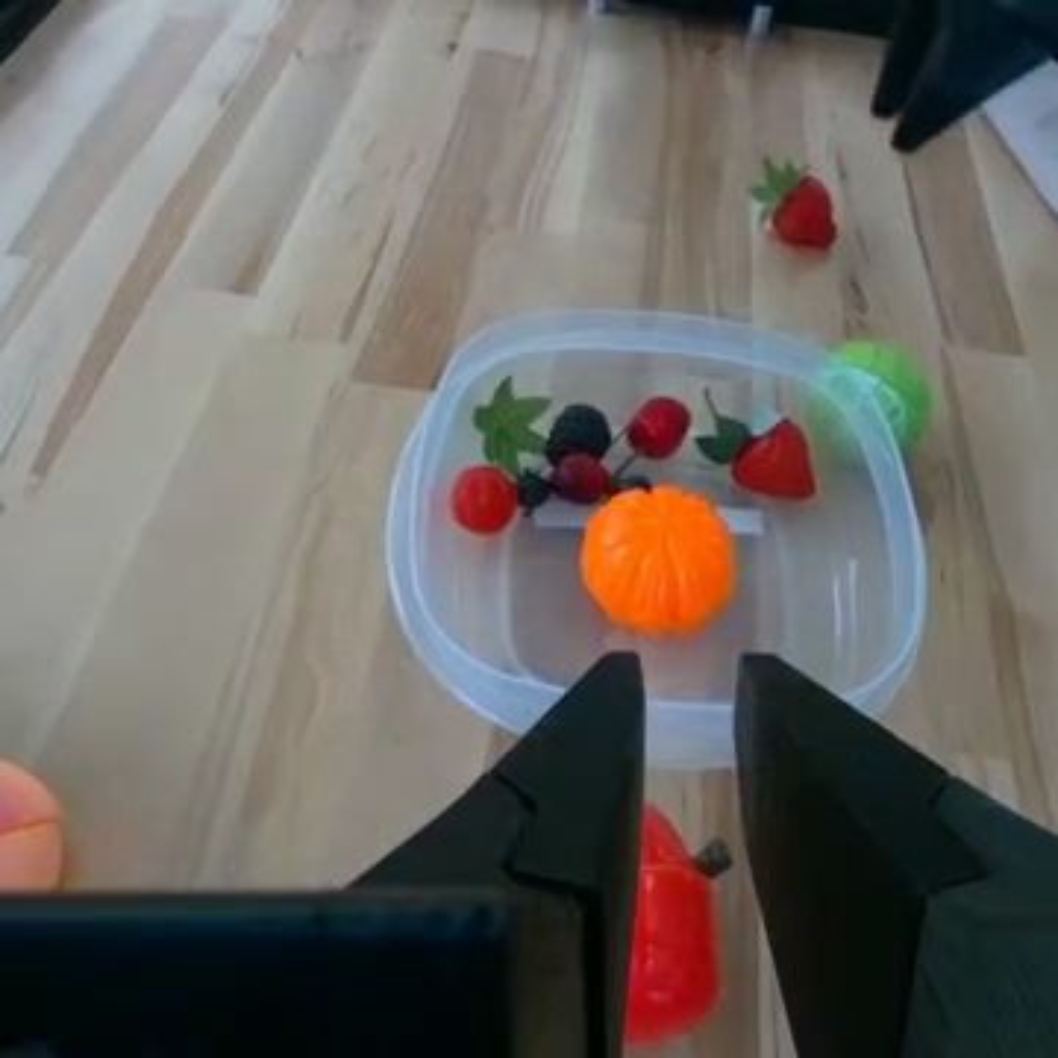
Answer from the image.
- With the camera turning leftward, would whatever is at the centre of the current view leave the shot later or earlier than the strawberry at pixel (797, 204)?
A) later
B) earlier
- A) later
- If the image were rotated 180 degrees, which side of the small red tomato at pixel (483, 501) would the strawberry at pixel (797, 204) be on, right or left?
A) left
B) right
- A) left
